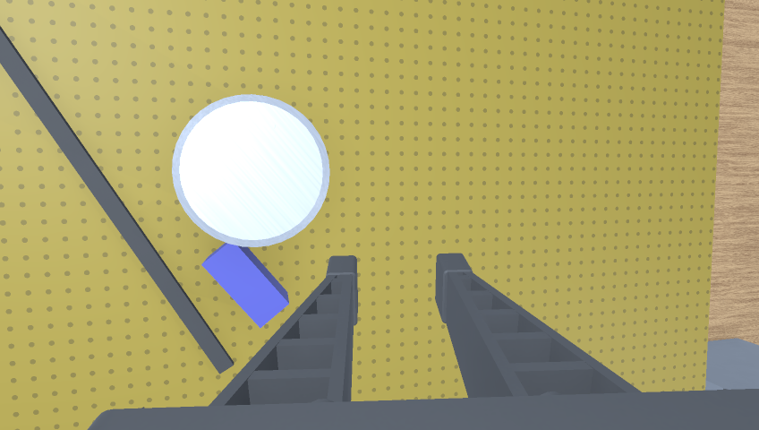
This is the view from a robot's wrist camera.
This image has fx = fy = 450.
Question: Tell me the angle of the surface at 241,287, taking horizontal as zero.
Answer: 0°

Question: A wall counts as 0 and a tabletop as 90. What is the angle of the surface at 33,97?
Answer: 90°

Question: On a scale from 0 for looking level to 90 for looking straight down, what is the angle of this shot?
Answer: 76°

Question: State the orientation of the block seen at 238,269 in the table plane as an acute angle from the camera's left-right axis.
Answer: 51°

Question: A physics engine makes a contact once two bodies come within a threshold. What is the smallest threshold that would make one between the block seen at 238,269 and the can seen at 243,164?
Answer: 0.8 cm

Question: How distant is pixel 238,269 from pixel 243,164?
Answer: 10.1 cm

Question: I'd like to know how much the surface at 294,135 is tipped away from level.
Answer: 0°

